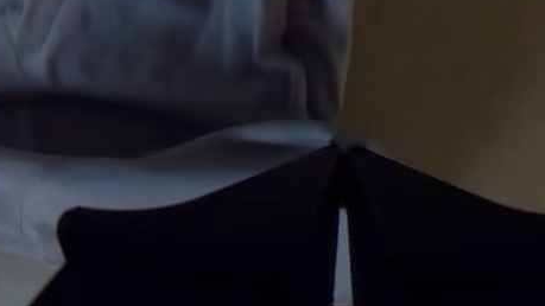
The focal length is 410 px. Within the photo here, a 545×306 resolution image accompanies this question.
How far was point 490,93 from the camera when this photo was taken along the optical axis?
191mm

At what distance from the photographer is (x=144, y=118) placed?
19.9 cm

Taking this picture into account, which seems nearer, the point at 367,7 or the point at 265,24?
the point at 265,24

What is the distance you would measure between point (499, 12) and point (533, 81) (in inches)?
1.70

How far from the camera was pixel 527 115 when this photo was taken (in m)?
0.191

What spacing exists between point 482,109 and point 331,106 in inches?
3.28

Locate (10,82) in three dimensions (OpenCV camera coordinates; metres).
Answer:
(-0.161, -0.030, 0.209)

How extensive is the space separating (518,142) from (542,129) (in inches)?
0.65

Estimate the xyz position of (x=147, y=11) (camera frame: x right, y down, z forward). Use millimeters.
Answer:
(-62, -64, 181)

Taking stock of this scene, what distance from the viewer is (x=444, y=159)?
7.99 inches

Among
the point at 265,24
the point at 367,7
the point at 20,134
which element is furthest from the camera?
the point at 20,134

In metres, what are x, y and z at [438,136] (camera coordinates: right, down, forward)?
(0.086, -0.006, 0.201)

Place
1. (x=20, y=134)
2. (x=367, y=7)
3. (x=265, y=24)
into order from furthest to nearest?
(x=20, y=134) → (x=367, y=7) → (x=265, y=24)

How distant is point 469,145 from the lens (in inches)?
7.84

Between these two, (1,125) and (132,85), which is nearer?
(132,85)

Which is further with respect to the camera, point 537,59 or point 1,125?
point 1,125

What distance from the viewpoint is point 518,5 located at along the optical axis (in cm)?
17.8

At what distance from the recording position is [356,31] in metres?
0.195

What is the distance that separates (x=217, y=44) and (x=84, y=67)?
76 millimetres

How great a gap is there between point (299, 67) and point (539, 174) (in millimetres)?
150

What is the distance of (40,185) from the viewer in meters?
0.188

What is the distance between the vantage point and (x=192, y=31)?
0.181m
